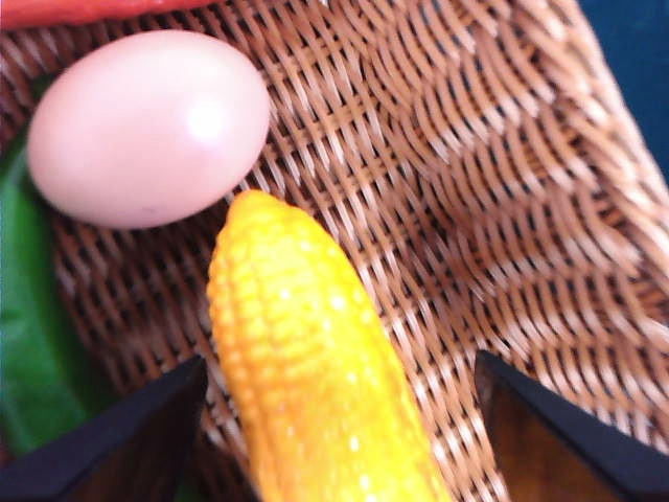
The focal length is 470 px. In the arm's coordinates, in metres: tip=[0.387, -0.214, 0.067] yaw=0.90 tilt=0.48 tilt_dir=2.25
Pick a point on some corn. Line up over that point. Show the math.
Corn: at (315, 357)
Where the gripper would land: (346, 365)
Gap right in the picture ≈ -0.009 m
Gap up in the picture ≈ 0.005 m
Picture right, in the arm's axes = (cos(yaw), sin(yaw)) = (cos(0.90), sin(0.90)) = (0.622, 0.783)
Picture up, in the arm's axes = (-sin(yaw), cos(yaw)) = (-0.783, 0.622)
Move = gap right * picture right + gap up * picture up = -0.009 * (0.622, 0.783) + 0.005 * (-0.783, 0.622) = (-0.010, -0.004) m
Target = tip + move = (0.387, -0.214) + (-0.010, -0.004) = (0.377, -0.218) m
Distance to move = sqrt((-0.010)^2 + (-0.004)^2) = 0.011 m
Lined up already (within 0.02 m)? 0.011 < 0.02, so yes
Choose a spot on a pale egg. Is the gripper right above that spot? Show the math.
Pale egg: at (147, 126)
Where the gripper would land: (346, 365)
Gap right in the picture ≈ -0.048 m
Gap up in the picture ≈ 0.057 m
Picture right, in the arm's axes = (cos(yaw), sin(yaw)) = (cos(0.90), sin(0.90)) = (0.622, 0.783)
Picture up, in the arm's axes = (-sin(yaw), cos(yaw)) = (-0.783, 0.622)
Move = gap right * picture right + gap up * picture up = -0.048 * (0.622, 0.783) + 0.057 * (-0.783, 0.622) = (-0.074, -0.002) m
Target = tip + move = (0.387, -0.214) + (-0.074, -0.002) = (0.313, -0.216) m
Distance to move = sqrt((-0.074)^2 + (-0.002)^2) = 0.074 m
Lined up (within 0.02 m)? 0.074 >= 0.02, so no
